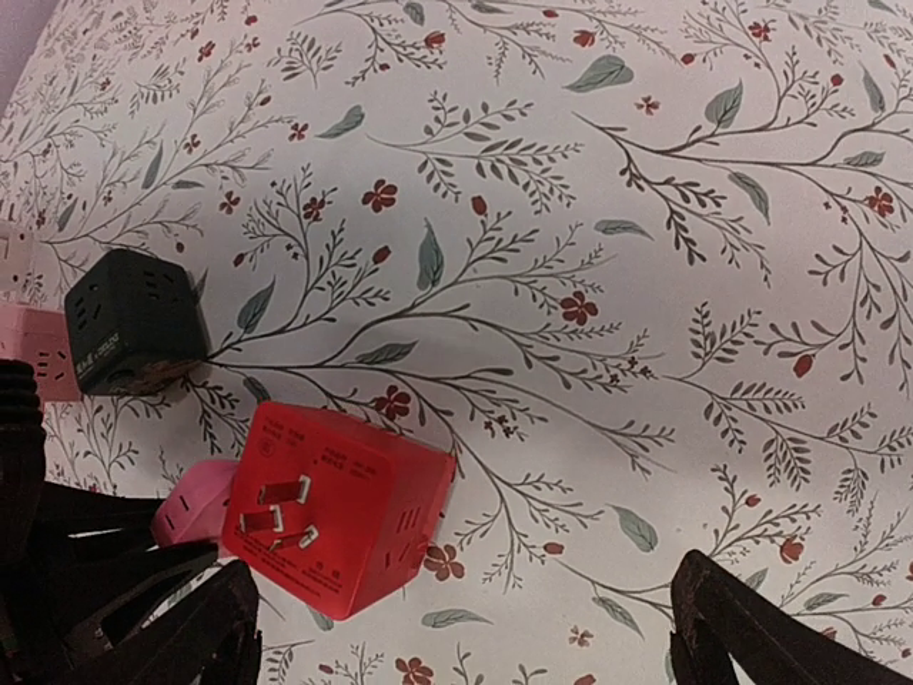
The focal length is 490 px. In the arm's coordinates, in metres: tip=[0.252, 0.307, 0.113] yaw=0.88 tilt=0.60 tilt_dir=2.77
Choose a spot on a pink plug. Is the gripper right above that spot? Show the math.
Pink plug: pixel (191, 514)
Spot straight below the gripper: (514, 498)
Gap right in the picture ~ -0.109 m
Gap up in the picture ~ -0.001 m
Picture right, in the arm's axes = (cos(yaw), sin(yaw)) = (cos(0.88), sin(0.88)) = (0.637, 0.771)
Picture up, in the arm's axes = (-sin(yaw), cos(yaw)) = (-0.771, 0.637)
Move = gap right * picture right + gap up * picture up = -0.109 * (0.637, 0.771) + (-0.001) * (-0.771, 0.637) = (-0.069, -0.085) m
Target = tip + move = (0.252, 0.307) + (-0.069, -0.085) = (0.183, 0.222) m
Length of the move = sqrt((-0.069)**2 + (-0.085)**2) = 0.109 m
Lined up (within 0.02 m)? 0.109 >= 0.02, so no
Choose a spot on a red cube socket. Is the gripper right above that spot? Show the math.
Red cube socket: pixel (337, 498)
Spot straight below the gripper: (514, 498)
Gap right in the picture ~ -0.048 m
Gap up in the picture ~ 0.011 m
Picture right, in the arm's axes = (cos(yaw), sin(yaw)) = (cos(0.88), sin(0.88)) = (0.637, 0.771)
Picture up, in the arm's axes = (-sin(yaw), cos(yaw)) = (-0.771, 0.637)
Move = gap right * picture right + gap up * picture up = -0.048 * (0.637, 0.771) + 0.011 * (-0.771, 0.637) = (-0.039, -0.030) m
Target = tip + move = (0.252, 0.307) + (-0.039, -0.030) = (0.213, 0.277) m
Length of the move = sqrt((-0.039)**2 + (-0.030)**2) = 0.049 m
Lined up (within 0.02 m)? 0.049 >= 0.02, so no
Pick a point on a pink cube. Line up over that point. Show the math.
Pink cube: pixel (33, 334)
Spot straight below the gripper: (514, 498)
Gap right in the picture ~ -0.277 m
Gap up in the picture ~ 0.078 m
Picture right, in the arm's axes = (cos(yaw), sin(yaw)) = (cos(0.88), sin(0.88)) = (0.637, 0.771)
Picture up, in the arm's axes = (-sin(yaw), cos(yaw)) = (-0.771, 0.637)
Move = gap right * picture right + gap up * picture up = -0.277 * (0.637, 0.771) + 0.078 * (-0.771, 0.637) = (-0.237, -0.164) m
Target = tip + move = (0.252, 0.307) + (-0.237, -0.164) = (0.015, 0.143) m
Length of the move = sqrt((-0.237)**2 + (-0.164)**2) = 0.288 m
Already lined up (within 0.02 m)? 0.288 >= 0.02, so no
